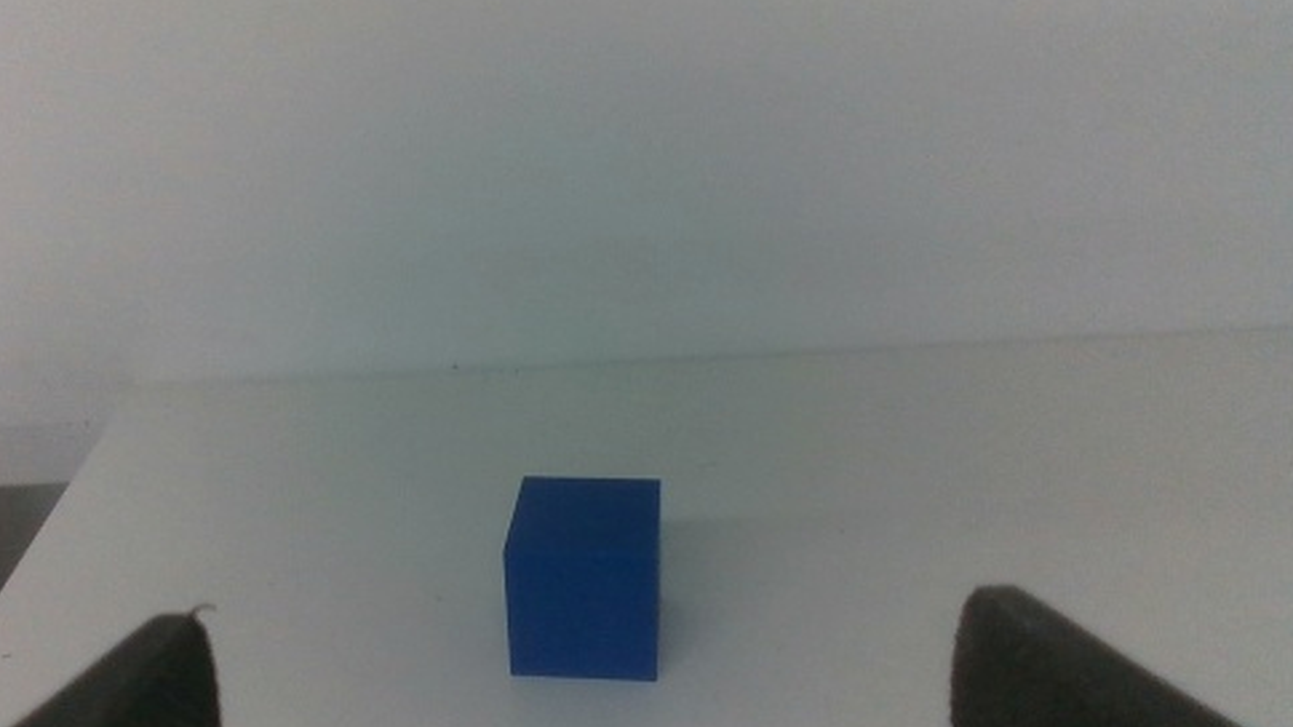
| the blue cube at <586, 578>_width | 2 in. |
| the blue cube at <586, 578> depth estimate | 16 in. |
